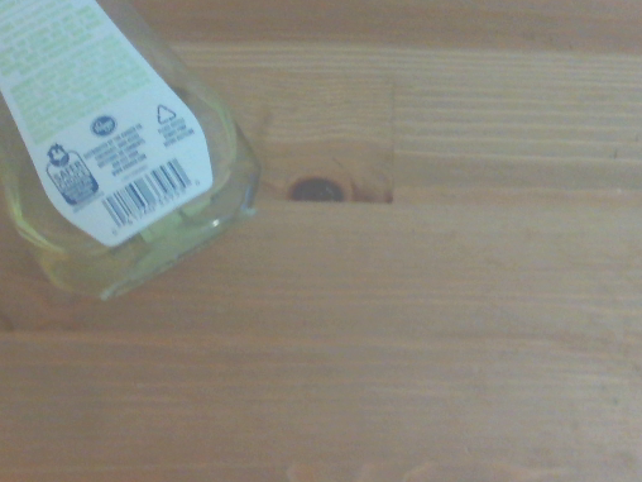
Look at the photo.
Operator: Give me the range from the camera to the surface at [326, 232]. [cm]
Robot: 26.7
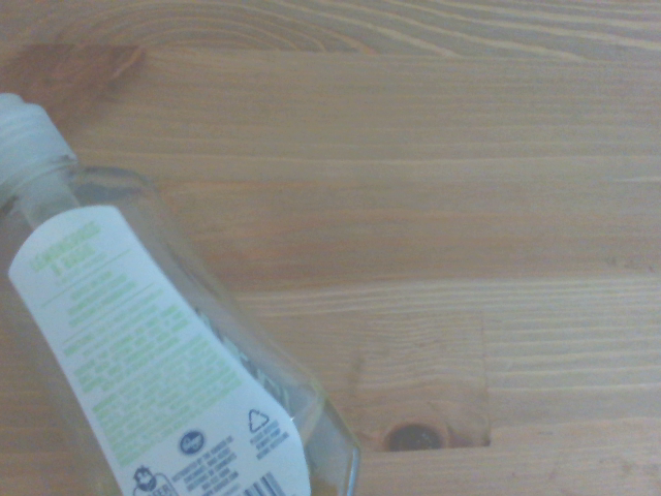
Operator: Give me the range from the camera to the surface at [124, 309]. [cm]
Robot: 16.4
